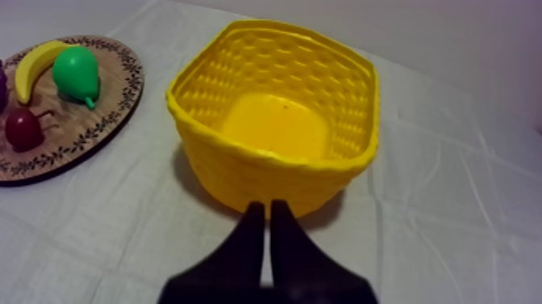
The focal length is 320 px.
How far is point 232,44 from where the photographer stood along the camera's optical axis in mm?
353

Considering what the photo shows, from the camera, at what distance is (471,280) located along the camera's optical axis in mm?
299

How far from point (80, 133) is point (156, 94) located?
0.119m

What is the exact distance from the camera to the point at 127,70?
15.53 inches

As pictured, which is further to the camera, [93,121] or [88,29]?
[88,29]

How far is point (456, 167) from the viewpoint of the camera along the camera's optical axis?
42.7 cm

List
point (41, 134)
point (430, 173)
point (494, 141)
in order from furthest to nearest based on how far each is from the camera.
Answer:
point (494, 141), point (430, 173), point (41, 134)

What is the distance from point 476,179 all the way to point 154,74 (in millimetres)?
512

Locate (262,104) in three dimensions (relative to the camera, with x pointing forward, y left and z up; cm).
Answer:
(41.3, 2.3, 6.4)

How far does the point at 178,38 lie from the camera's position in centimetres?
49.4

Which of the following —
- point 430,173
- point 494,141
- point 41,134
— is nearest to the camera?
point 41,134

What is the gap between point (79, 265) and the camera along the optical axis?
223 millimetres

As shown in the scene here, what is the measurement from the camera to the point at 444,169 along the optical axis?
417 millimetres

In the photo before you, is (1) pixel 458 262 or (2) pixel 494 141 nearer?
(1) pixel 458 262

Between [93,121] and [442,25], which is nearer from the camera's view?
[93,121]

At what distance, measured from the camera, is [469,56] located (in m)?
0.568

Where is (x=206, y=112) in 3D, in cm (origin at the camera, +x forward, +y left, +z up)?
(32.4, 7.8, 4.3)

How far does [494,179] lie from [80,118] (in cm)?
61.9

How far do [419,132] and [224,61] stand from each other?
12.38 inches

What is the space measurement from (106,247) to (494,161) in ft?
1.935

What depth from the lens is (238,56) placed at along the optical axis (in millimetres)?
372

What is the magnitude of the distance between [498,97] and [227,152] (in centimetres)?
69.8

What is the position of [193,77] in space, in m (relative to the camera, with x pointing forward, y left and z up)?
(0.281, 0.081, 0.071)
